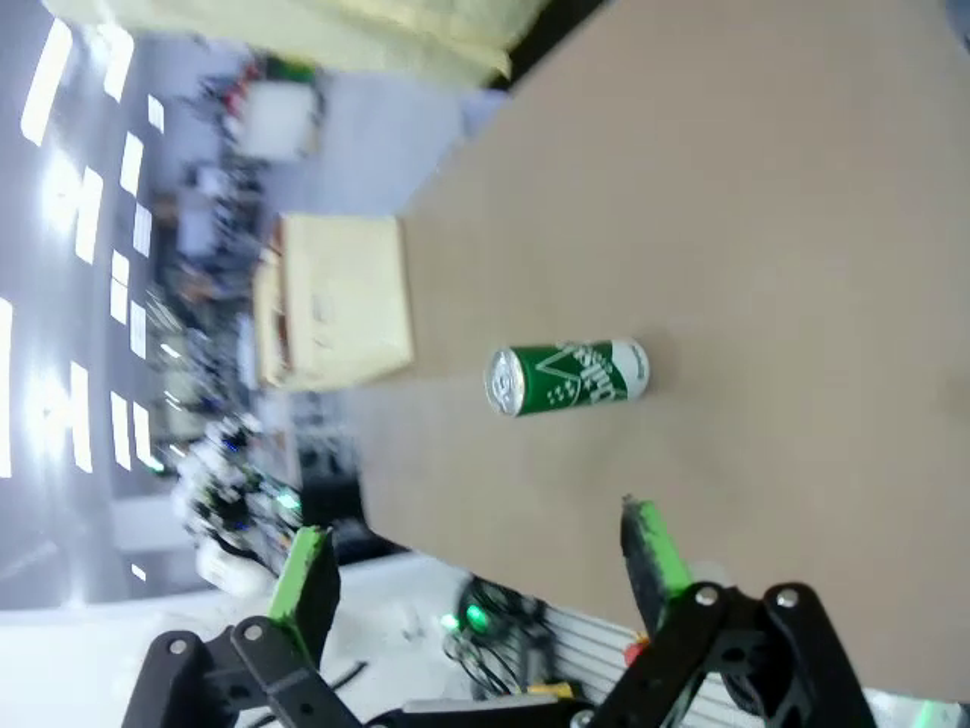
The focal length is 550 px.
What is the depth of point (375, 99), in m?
3.29
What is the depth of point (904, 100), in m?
0.23
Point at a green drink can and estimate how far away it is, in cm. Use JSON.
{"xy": [531, 379], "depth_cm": 38.0}
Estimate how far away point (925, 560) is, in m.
0.24
